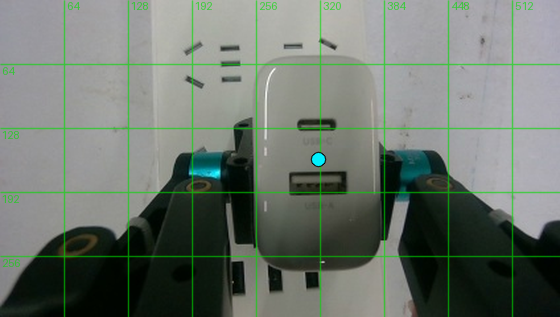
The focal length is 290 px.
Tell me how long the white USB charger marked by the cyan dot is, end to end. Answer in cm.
around 5.8 centimetres
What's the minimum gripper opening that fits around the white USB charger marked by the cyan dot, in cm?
I'd estimate 3.4 centimetres.
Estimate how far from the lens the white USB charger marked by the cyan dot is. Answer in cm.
About 7.6 centimetres from the camera.
